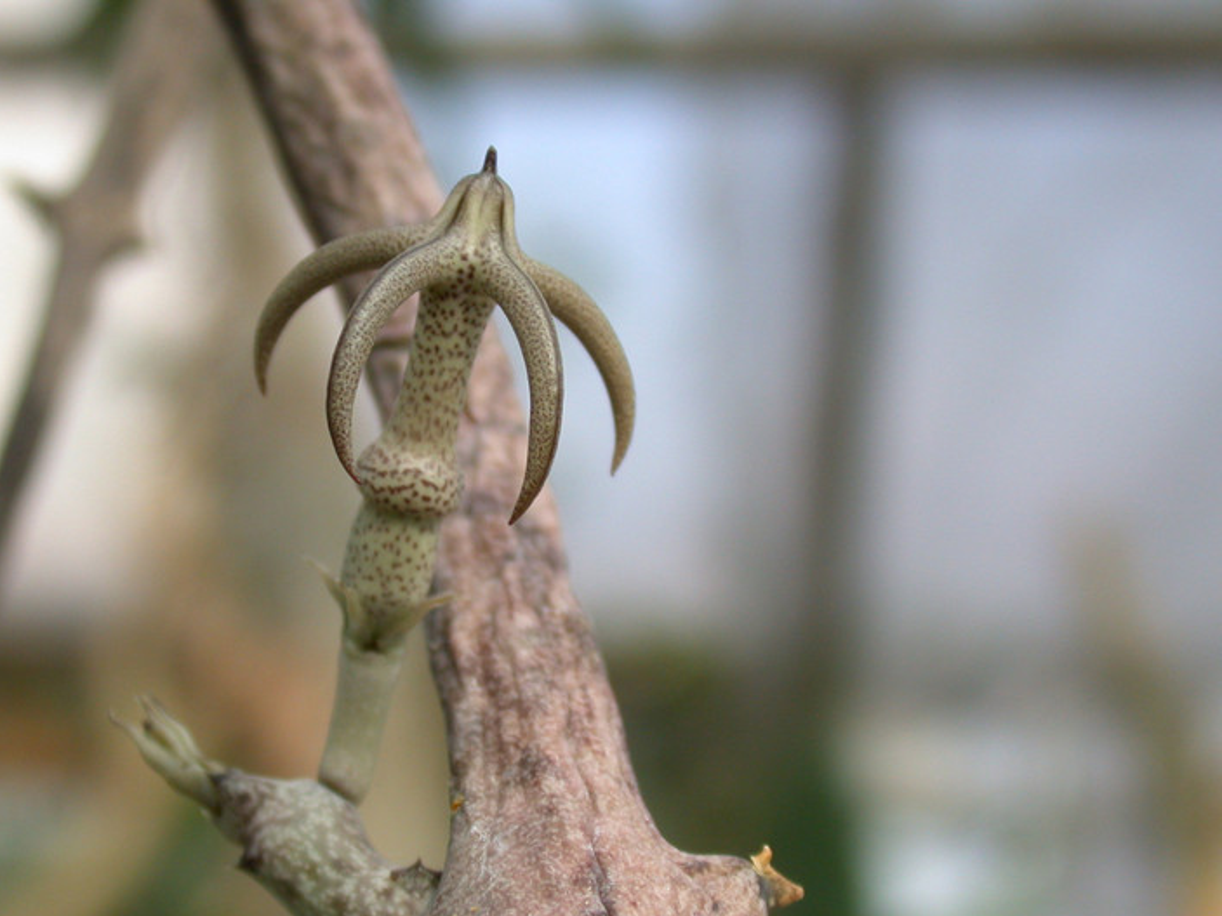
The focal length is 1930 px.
What distance is the curved flower petal at pixel column 537, row 369 from the camera at (inches)? Roughly is fine. Answer in JSON.
Answer:
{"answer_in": 4}
